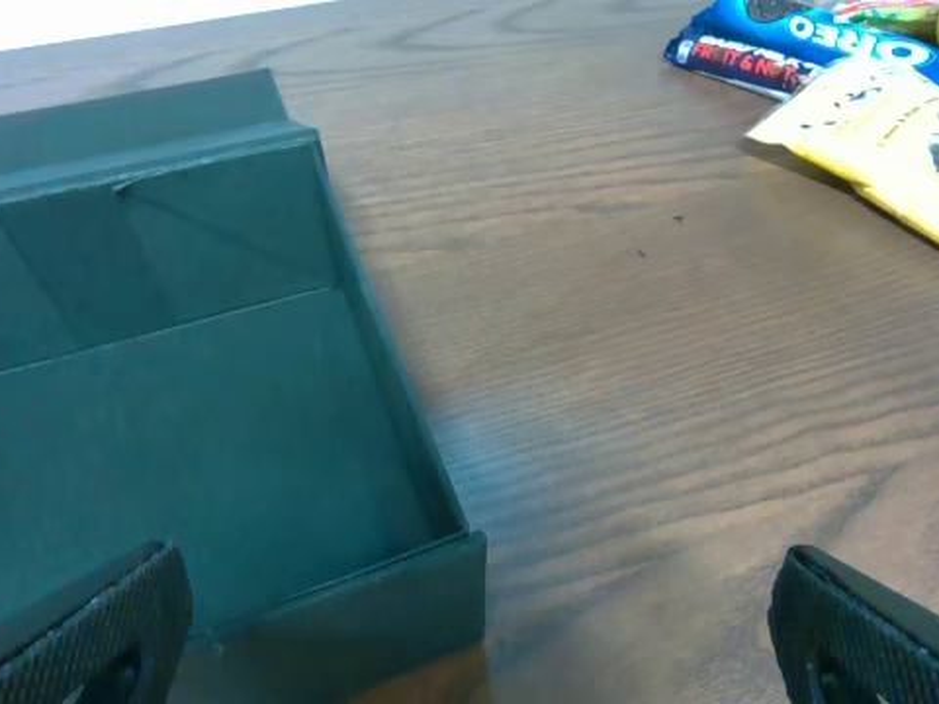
Would you be wrong to say the matte black square cardboard box located at (128, 382) is in neither the centre nor the right of the picture?
no
Using clock directions with 12 straight ahead, is the matte black square cardboard box located at (128, 382) nearer 3 o'clock or 9 o'clock for someone behind the camera facing the same way?
9 o'clock
